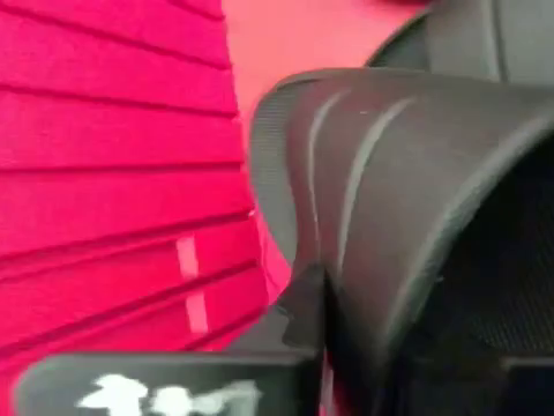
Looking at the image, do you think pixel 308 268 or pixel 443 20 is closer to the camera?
pixel 308 268

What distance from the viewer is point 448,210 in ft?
0.204

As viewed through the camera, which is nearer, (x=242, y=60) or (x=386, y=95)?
(x=386, y=95)

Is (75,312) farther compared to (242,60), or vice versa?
(242,60)

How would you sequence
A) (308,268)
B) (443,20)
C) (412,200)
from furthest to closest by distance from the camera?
1. (443,20)
2. (308,268)
3. (412,200)

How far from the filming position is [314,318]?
67 mm

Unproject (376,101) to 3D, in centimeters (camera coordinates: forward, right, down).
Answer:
(9.5, 2.6, -2.8)

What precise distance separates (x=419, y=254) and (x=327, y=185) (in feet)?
0.138

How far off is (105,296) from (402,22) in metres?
0.193

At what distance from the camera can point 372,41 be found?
19.3 centimetres

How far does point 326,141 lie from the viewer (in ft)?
0.351

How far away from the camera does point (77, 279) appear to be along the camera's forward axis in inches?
6.46

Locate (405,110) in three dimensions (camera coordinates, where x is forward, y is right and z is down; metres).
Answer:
(0.085, 0.030, -0.023)

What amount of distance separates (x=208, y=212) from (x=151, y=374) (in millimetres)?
196

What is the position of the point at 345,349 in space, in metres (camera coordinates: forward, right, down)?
(0.082, 0.015, 0.031)

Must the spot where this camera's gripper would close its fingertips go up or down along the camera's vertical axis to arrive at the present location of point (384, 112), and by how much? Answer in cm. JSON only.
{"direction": "up", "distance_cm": 4.2}

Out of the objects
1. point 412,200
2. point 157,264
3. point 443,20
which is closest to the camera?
point 412,200

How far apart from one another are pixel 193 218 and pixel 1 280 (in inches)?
3.75

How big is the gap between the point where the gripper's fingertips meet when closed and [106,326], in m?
0.118

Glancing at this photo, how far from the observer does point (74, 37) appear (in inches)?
6.88

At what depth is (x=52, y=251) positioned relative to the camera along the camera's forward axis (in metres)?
0.157

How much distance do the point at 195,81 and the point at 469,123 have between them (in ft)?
0.625

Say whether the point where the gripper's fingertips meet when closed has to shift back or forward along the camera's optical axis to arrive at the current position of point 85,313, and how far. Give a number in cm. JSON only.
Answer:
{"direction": "forward", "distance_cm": 5.6}

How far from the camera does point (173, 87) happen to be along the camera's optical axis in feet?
0.709

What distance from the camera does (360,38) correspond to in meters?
0.196

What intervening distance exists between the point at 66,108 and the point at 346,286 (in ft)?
0.498

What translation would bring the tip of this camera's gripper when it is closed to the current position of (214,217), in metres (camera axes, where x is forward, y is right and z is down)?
(0.122, -0.055, -0.013)
